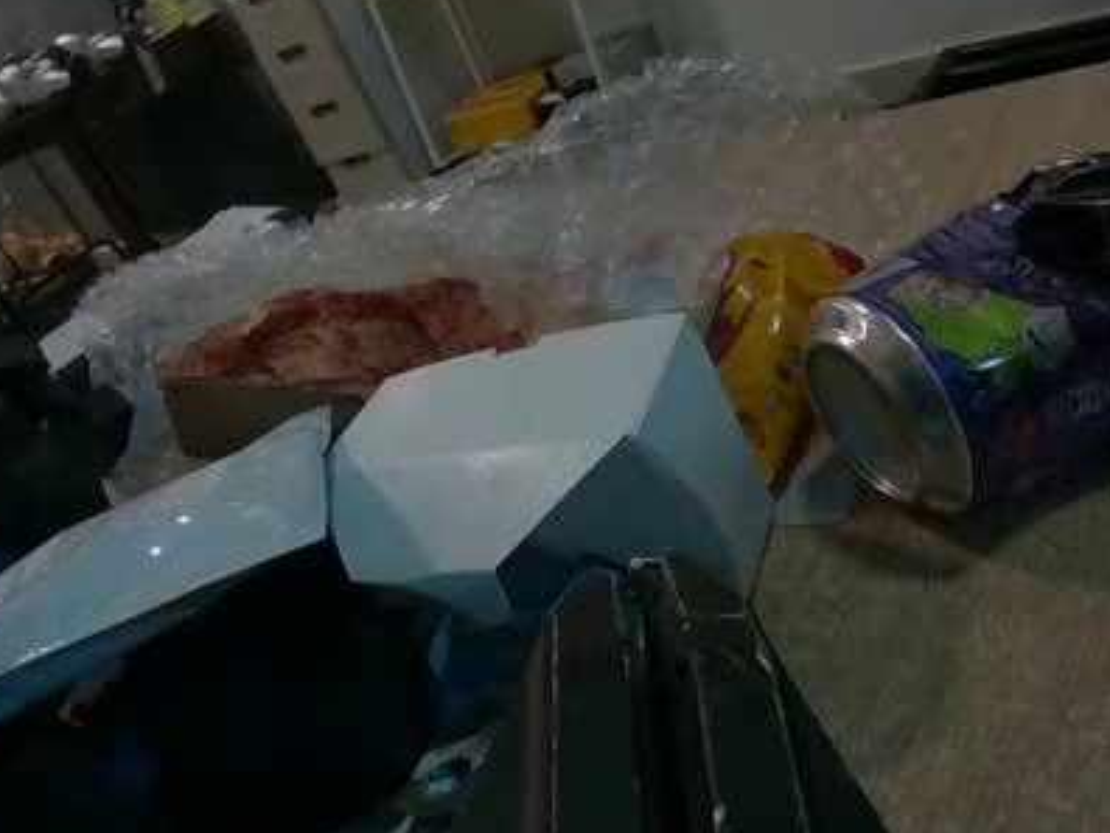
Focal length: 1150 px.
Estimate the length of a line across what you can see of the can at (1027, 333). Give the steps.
Real size ≈ 6.5 cm
Edge pixels: (954, 217), (1099, 447)
Size in pixels = √((1099 - 954)² + (447 - 217)²) = 272 px
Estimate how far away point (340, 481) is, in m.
0.260
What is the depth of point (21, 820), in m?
0.208
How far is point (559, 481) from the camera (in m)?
0.229
